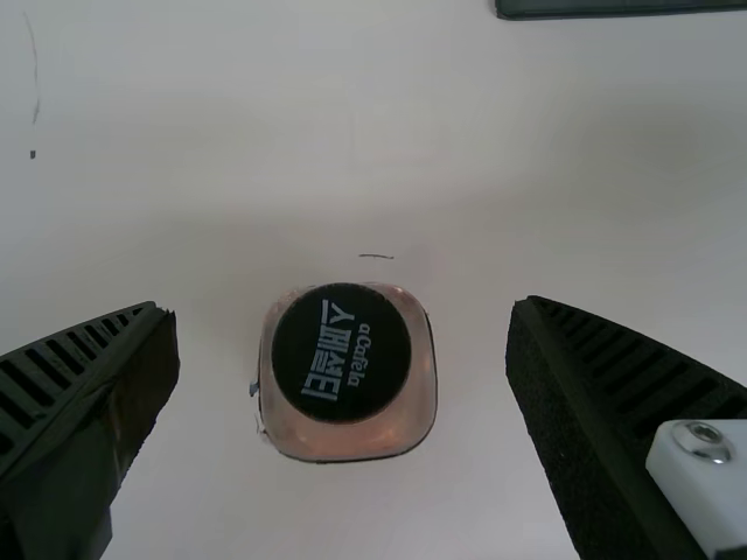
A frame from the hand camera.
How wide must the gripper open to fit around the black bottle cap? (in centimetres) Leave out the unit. 3.7
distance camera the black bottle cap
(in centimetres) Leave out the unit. 12.4
